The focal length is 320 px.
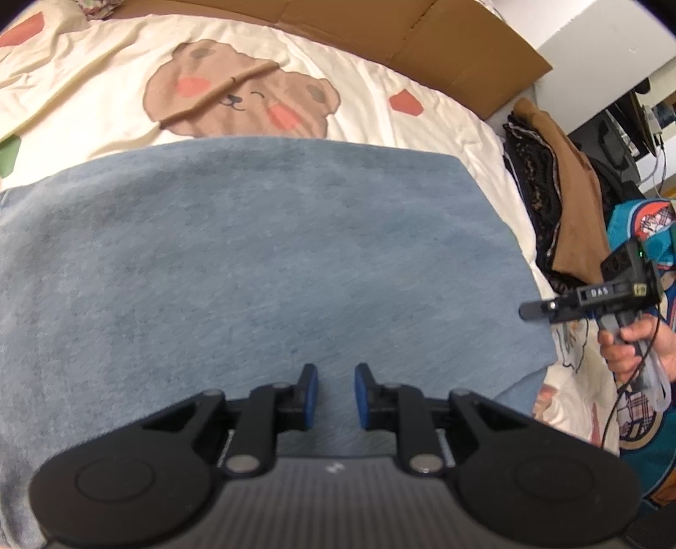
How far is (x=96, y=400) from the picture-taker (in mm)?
112

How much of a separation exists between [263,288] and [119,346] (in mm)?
88

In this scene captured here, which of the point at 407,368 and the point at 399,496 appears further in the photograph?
the point at 407,368

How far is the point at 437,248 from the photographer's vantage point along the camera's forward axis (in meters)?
0.255

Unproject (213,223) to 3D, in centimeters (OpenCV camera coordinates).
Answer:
(-7.2, -4.2, 17.2)

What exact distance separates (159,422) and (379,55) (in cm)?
57.9

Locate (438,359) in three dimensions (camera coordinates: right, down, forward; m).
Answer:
(0.073, 0.045, 0.204)

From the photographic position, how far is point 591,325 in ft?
1.338

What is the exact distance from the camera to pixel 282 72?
0.287 m

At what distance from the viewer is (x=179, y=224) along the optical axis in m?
0.161

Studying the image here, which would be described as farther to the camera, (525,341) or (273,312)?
(525,341)

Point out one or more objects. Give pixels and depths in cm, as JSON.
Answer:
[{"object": "blue garment", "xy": [270, 253], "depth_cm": 18.6}, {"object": "cream bedsheet", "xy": [380, 80], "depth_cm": 37.5}]

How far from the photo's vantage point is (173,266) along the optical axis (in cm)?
15.4

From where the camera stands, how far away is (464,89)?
432mm

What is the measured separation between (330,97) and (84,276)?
0.310m

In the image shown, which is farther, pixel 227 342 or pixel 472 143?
pixel 472 143

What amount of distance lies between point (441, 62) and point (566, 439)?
567mm

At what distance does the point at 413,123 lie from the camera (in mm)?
361
